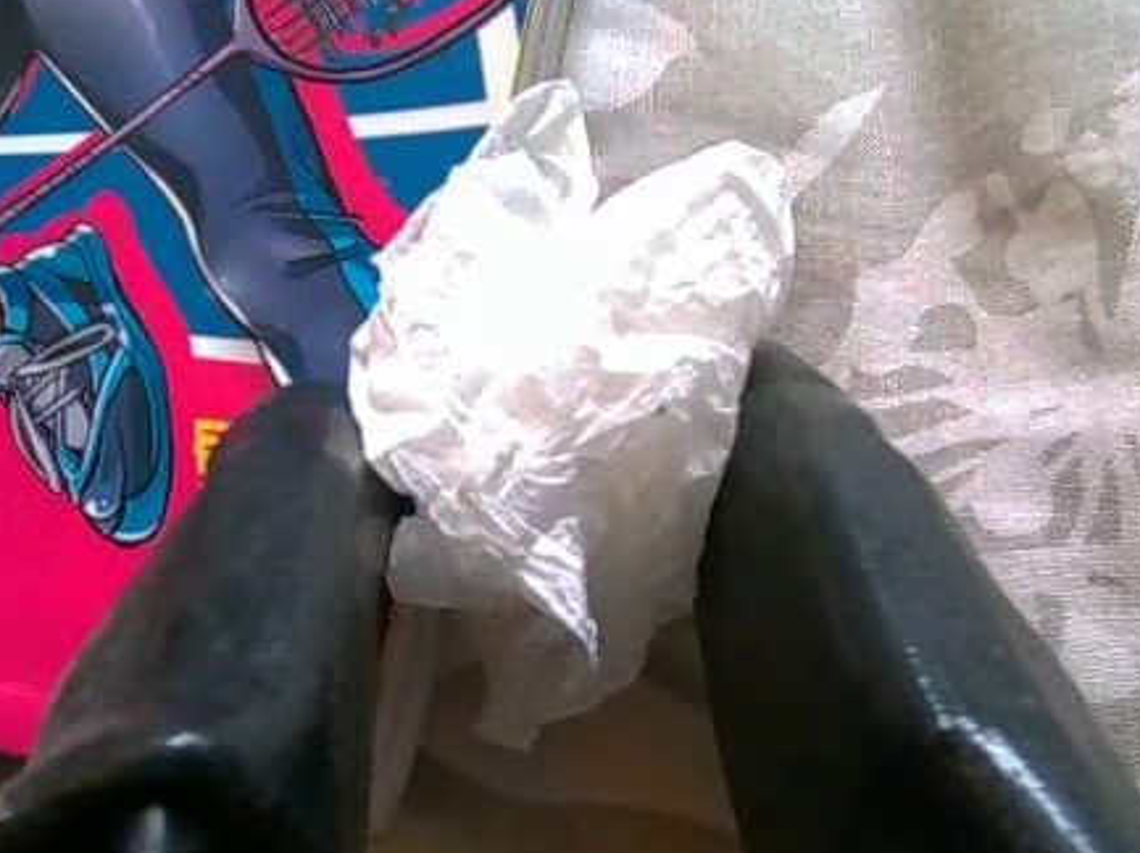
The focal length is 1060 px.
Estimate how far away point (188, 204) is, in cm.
11.4
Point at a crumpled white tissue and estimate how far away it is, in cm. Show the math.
Pixel: (562, 377)
Edges: (354, 359), (722, 468)
Apparent size = √((722 - 354)² + (468 - 359)²) = 384 px
Actual size ≈ 3.0 cm
Depth = focal length × actual size / apparent size = 1060 × 3.0 / 384 = 8.3 cm
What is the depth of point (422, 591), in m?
0.08
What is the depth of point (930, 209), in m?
0.10
